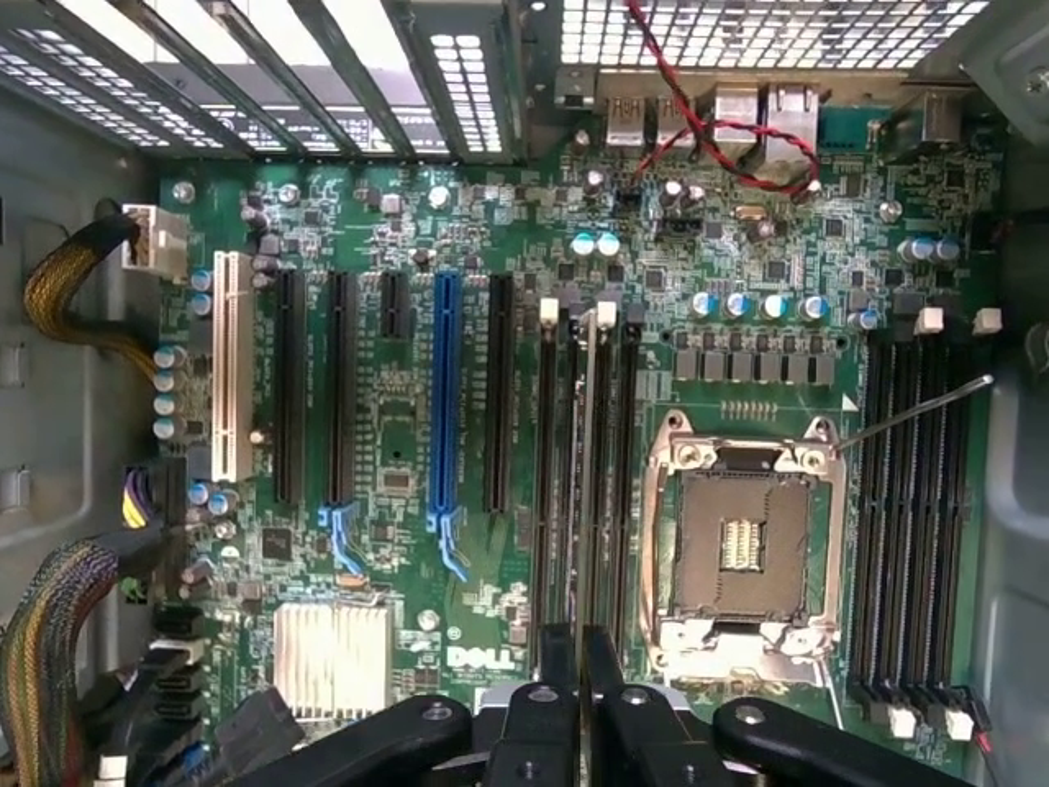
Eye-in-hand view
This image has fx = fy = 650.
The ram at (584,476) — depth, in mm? 248 mm
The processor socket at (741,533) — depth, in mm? 250 mm
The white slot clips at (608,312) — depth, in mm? 230 mm
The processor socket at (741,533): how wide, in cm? 7.8 cm
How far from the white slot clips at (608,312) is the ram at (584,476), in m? 0.063 m
